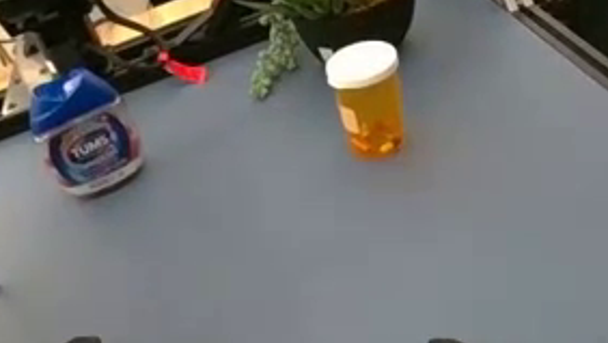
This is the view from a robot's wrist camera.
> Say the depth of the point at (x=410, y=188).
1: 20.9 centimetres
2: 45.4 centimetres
2
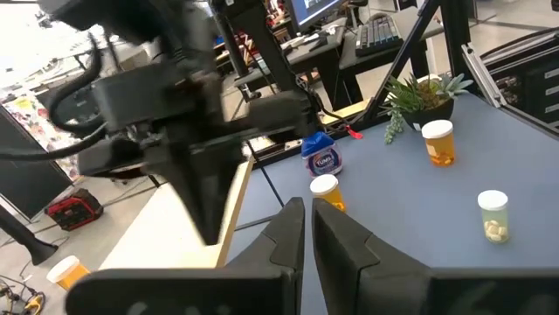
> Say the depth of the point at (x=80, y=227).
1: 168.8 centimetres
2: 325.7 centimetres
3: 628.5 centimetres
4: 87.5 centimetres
2
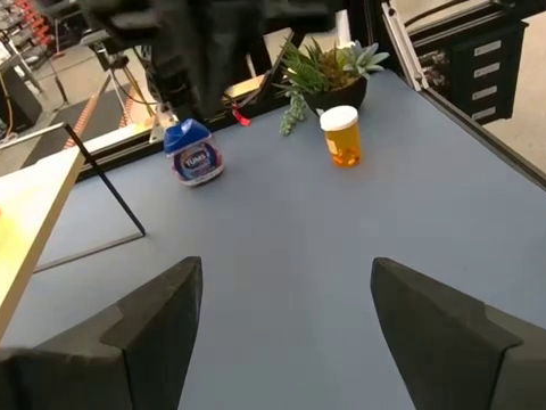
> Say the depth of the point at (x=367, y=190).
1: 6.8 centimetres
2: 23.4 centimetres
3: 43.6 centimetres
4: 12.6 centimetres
3
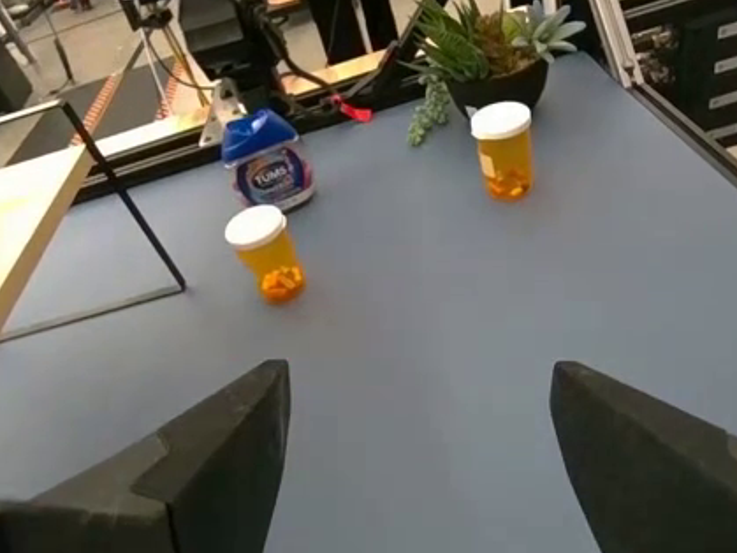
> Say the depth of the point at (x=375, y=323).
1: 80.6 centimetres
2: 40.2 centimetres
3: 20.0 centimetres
2
